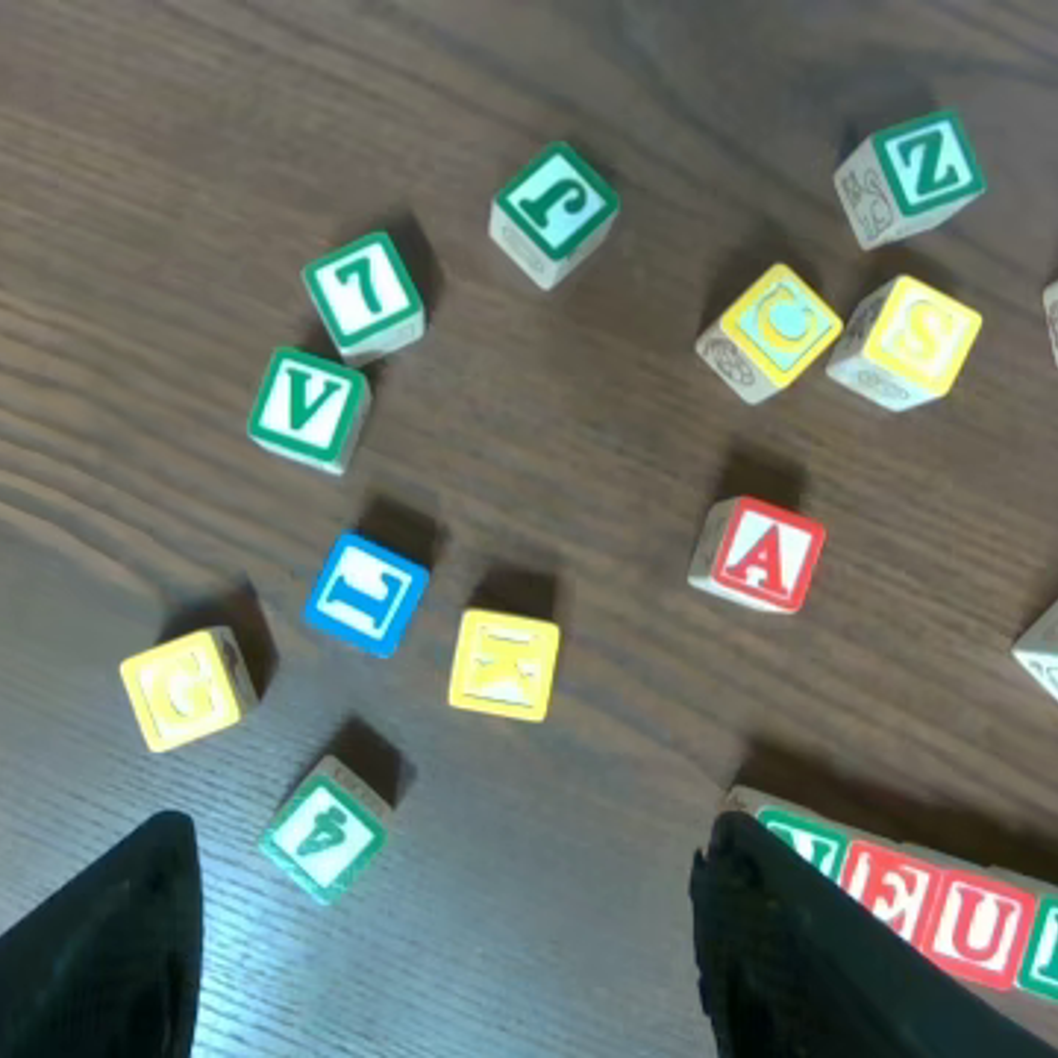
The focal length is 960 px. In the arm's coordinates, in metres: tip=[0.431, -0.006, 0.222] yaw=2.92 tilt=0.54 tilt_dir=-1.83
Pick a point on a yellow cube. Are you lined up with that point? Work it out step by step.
Yellow cube: at (498, 680)
Going straight down, the gripper lands at: (421, 686)
Error right in the image ≈ 0.024 m
Error up in the image ≈ 0.004 m
Image right, in the arm's axes = (cos(yaw), sin(yaw)) = (cos(2.92), sin(2.92)) = (-0.976, 0.220)
Image up, in the arm's axes = (-sin(yaw), cos(yaw)) = (-0.220, -0.976)
Move = error right × image right + error up × image up = 0.024 × (-0.976, 0.220) + 0.004 × (-0.220, -0.976) = (-0.024, 0.001) m
Goal = tip + move = (0.431, -0.006) + (-0.024, 0.001) = (0.407, -0.005) m
Distance to move = √((-0.024)² + 0.001²) = 0.024 m
Lined up (within 0.02 m)? 0.024 ≥ 0.02, so no
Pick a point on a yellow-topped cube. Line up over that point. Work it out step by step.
Yellow-topped cube: at (771, 336)
Going straight down, the gripper lands at: (421, 686)
Error right in the image ≈ 0.108 m
Error up in the image ≈ 0.112 m
Image right, in the arm's axes = (cos(yaw), sin(yaw)) = (cos(2.92), sin(2.92)) = (-0.976, 0.220)
Image up, in the arm's axes = (-sin(yaw), cos(yaw)) = (-0.220, -0.976)
Move = error right × image right + error up × image up = 0.108 × (-0.976, 0.220) + 0.112 × (-0.220, -0.976) = (-0.130, -0.086) m
Goal = tip + move = (0.431, -0.006) + (-0.130, -0.086) = (0.301, -0.092) m
Distance to move = √((-0.130)² + (-0.086)²) = 0.156 m
Lined up before moving (within 0.02 m)? 0.156 ≥ 0.02, so no
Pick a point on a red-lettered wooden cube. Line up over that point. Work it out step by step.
Red-lettered wooden cube: at (759, 545)
Going straight down, the gripper lands at: (421, 686)
Error right in the image ≈ 0.104 m
Error up in the image ≈ 0.047 m
Image right, in the arm's axes = (cos(yaw), sin(yaw)) = (cos(2.92), sin(2.92)) = (-0.976, 0.220)
Image up, in the arm's axes = (-sin(yaw), cos(yaw)) = (-0.220, -0.976)
Move = error right × image right + error up × image up = 0.104 × (-0.976, 0.220) + 0.047 × (-0.220, -0.976) = (-0.112, -0.023) m
Goal = tip + move = (0.431, -0.006) + (-0.112, -0.023) = (0.319, -0.029) m
Distance to move = √((-0.112)² + (-0.023)²) = 0.114 m
Lined up before moving (within 0.02 m)? 0.114 ≥ 0.02, so no
